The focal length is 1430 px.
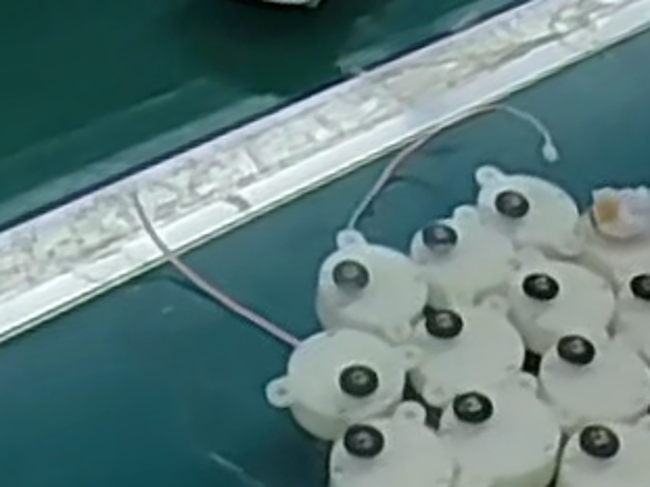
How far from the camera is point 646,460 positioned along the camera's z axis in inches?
15.04

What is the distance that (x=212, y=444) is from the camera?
0.404m

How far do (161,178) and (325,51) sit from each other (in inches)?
4.83

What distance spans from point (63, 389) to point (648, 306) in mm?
174

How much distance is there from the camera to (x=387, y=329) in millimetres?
409

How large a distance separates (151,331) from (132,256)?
32 millimetres

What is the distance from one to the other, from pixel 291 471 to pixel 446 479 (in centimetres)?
4.8

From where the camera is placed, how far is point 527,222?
44.6 cm

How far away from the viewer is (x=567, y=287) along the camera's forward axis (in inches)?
16.75

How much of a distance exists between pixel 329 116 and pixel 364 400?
16.0cm

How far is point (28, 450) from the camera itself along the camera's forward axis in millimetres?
397

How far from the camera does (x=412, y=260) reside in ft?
1.409

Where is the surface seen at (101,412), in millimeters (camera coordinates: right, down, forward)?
(-64, 49, 411)

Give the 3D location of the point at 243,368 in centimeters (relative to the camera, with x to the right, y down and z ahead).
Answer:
(-2.4, 3.7, 42.4)

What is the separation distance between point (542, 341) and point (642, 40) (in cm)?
21.3

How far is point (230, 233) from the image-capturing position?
18.64 inches

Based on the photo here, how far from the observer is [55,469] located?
15.51 inches

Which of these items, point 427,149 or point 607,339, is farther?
point 427,149

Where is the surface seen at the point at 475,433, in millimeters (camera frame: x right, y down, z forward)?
(40, 51, 382)
